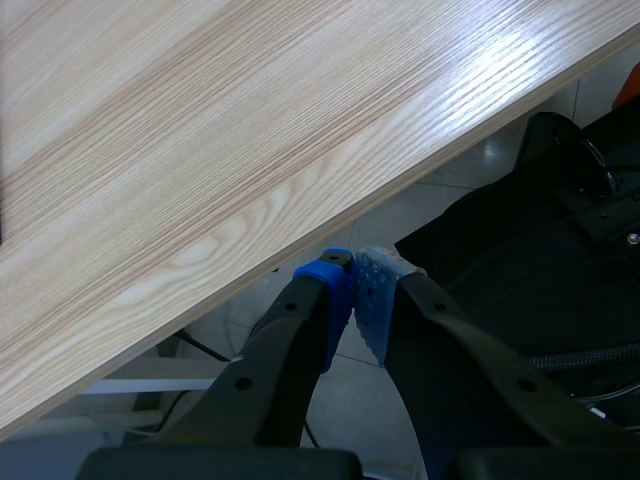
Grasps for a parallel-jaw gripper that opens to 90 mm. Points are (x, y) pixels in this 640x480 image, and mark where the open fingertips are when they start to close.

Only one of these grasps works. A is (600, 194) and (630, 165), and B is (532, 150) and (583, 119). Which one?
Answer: B

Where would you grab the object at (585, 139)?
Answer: [[554, 165], [594, 136]]

